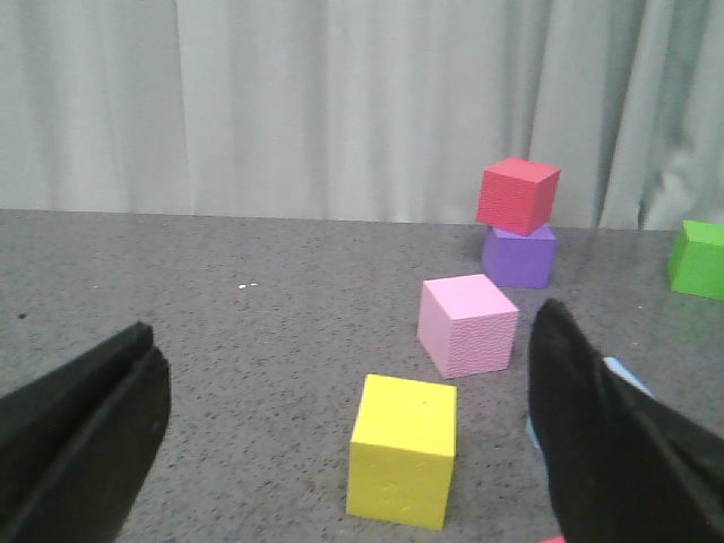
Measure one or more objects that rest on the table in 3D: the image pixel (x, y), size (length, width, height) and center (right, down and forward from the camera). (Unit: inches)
1. yellow block: [403, 440], [2.3, 2.2, 2.4], [1.0, 4.5, 14.2] in

